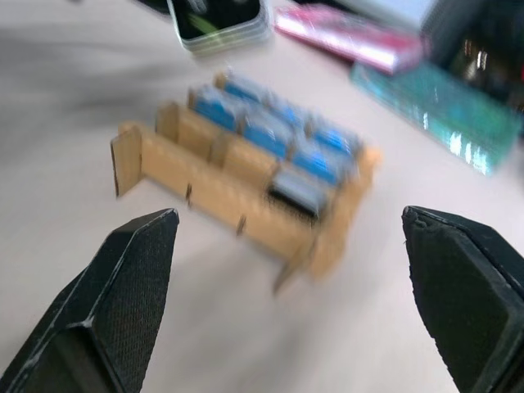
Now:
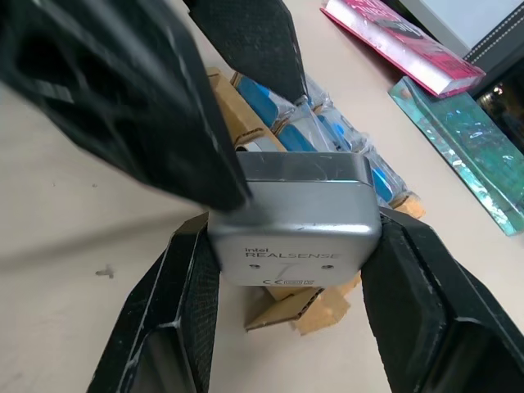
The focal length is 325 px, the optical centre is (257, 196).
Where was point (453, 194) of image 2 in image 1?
[429, 148]
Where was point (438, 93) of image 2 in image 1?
[391, 68]
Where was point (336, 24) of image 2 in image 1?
[290, 37]
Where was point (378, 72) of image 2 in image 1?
[336, 65]
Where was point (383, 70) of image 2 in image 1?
[340, 62]
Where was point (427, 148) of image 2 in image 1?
[395, 116]
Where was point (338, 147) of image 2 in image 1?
[298, 127]
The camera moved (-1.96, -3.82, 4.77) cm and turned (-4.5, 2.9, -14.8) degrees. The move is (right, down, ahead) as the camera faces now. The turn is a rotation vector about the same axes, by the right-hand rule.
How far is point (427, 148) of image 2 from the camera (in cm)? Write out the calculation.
Match in image 1: (395, 116)
Lens distortion: small
Corrected for the turn = (395, 116) rotated by (4.5, -2.9, 14.8) degrees = (397, 127)
Shift in x = 397 - 427 = -30 px
Pixels from centre = 397 - 257 = 140 px
Depth = (focal length × move right - pixels from centre × move ahead) / shift = (325 × (-1.96) - 140 × 4.77) / (-30) = (-637 - 667.8) / (-30) = -1304.8 / (-30) = 43.5 cm
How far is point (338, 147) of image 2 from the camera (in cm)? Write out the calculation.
Match in image 1: (298, 127)
Lens distortion: small
Corrected for the turn = (298, 127) rotated by (4.5, -2.9, 14.8) degrees = (302, 112)
Shift in x = 302 - 338 = -36 px
Pixels from centre = 302 - 257 = 45 px
Depth = (focal length × move right - pixels from centre × move ahead) / shift = (325 × (-1.96) - 45 × 4.77) / (-36) = (-637 - 214.65) / (-36) = -851.65 / (-36) = 23.7 cm
